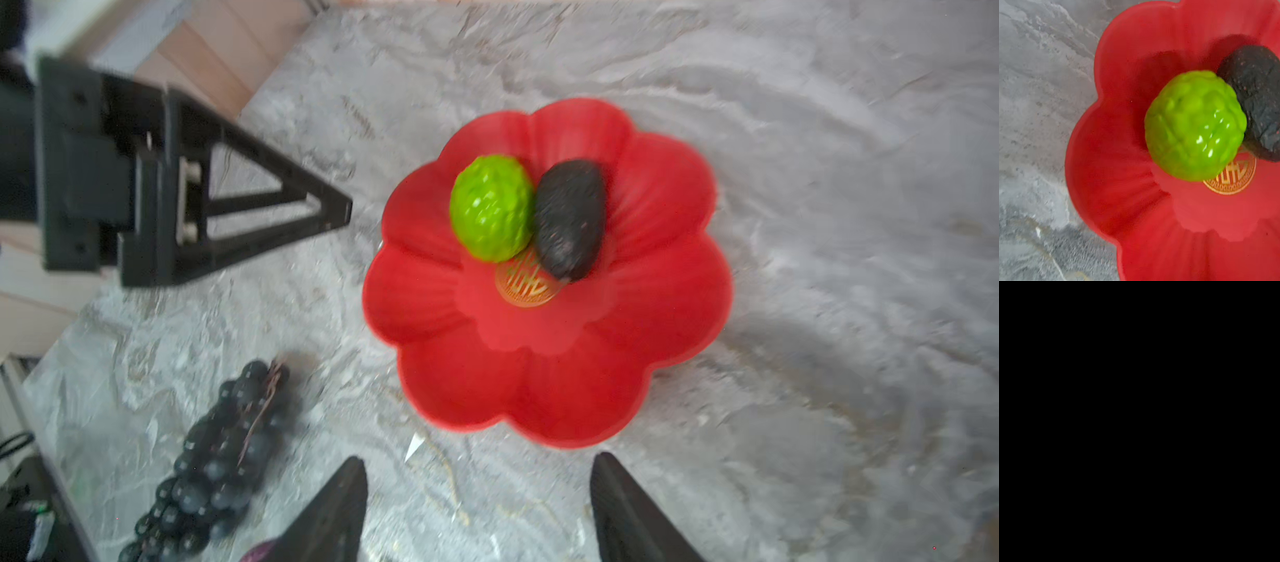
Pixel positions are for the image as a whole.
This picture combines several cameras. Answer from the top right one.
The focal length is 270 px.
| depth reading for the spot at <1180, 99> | 16.8 centimetres |
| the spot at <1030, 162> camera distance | 22.0 centimetres |
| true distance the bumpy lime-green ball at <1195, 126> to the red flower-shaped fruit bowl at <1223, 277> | 11.5 centimetres |
